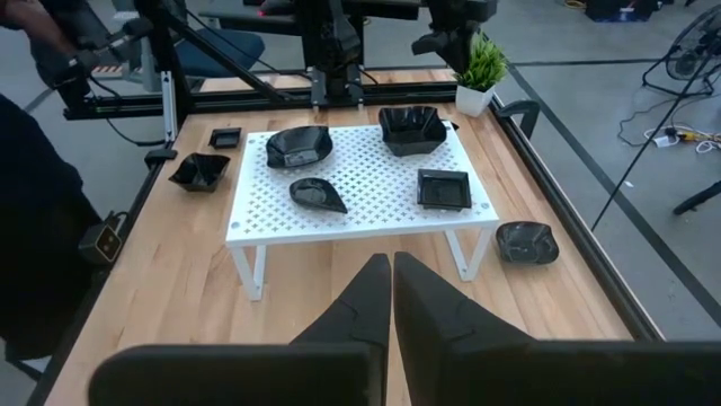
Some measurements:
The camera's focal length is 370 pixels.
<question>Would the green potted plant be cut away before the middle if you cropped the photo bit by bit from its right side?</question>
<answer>yes</answer>
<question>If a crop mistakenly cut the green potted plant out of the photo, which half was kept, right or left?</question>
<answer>left</answer>
